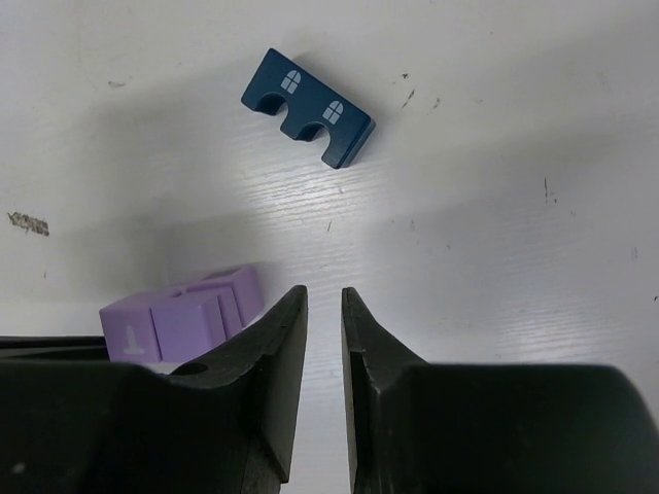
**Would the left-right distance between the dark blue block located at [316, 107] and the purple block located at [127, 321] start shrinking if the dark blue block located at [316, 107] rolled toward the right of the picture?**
No

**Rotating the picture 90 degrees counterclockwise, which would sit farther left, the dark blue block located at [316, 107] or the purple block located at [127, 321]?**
The dark blue block

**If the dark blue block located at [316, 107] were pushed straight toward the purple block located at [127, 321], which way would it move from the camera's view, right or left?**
Left

